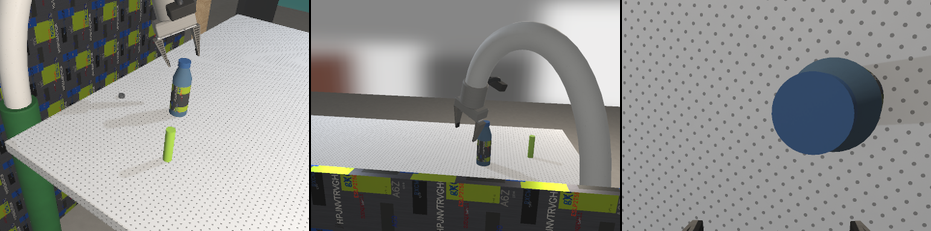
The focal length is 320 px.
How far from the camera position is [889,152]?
0.244 m

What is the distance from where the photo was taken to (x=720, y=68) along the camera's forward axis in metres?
0.285

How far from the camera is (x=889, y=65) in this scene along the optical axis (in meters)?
0.239

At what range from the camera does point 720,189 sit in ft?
0.975
